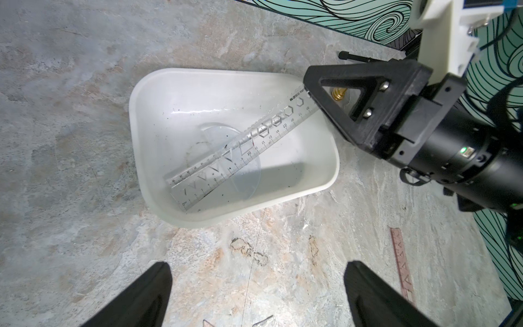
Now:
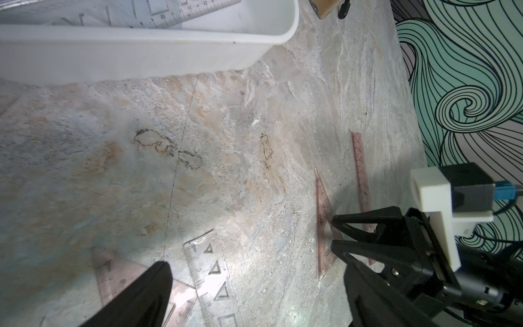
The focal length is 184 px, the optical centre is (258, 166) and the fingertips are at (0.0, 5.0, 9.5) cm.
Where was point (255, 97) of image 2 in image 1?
[306, 206]
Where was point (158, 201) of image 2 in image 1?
[239, 290]
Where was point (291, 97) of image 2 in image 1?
[333, 203]
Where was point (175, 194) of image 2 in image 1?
[250, 284]
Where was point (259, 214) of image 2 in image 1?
[306, 306]
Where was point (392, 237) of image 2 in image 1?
out of view
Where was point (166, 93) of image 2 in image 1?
[250, 212]
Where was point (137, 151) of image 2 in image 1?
[231, 253]
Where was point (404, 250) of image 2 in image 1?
out of view
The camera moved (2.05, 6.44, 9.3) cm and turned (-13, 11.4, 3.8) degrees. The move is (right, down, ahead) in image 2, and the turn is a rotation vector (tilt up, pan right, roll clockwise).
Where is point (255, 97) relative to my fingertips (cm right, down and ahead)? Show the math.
In image 1: (306, 206)
Lens distortion: small, but non-square pixels can throw off triangulation
Depth ≈ 21.6 cm
Right of the camera ≈ -0.3 cm
Down from the camera ≈ -7.6 cm
From the fingertips = (right, down, depth) − fingertips = (-0.3, -7.6, 21.6) − (0.0, 5.0, 9.5) = (-0.3, -12.6, 12.1) cm
Between the fingers? no
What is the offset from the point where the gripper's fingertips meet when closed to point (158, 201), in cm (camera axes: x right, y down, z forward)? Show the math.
In image 1: (239, 290)
Lens distortion: small
With the camera's turn undone = (239, 290) rotated by (13, -11.4, -3.8) degrees = (212, 242)
Shift in x = 212 − 158 = 54 px
Pixels from centre = 212 − 258 = -46 px
Depth = (focal length × move right − pixels from centre × move ahead) ÷ shift = (184 × 2.05 − (-46) × 9.3) ÷ 54 = (377.2 − (-427.8)) ÷ 54 = 805 ÷ 54 = 14.9 cm
Right of the camera = (x − centre x) × depth ÷ focal length = (158 − 258) × 14.9 ÷ 184 = -8.1 cm
Down from the camera = (y − centre y) × depth ÷ focal length = (201 − 166) × 14.9 ÷ 184 = 2.8 cm
From the fingertips = (right, down, depth) − fingertips = (-8.1, 2.8, 14.9) − (0.0, 5.0, 9.5) = (-8.1, -2.2, 5.4) cm
Between the fingers? no
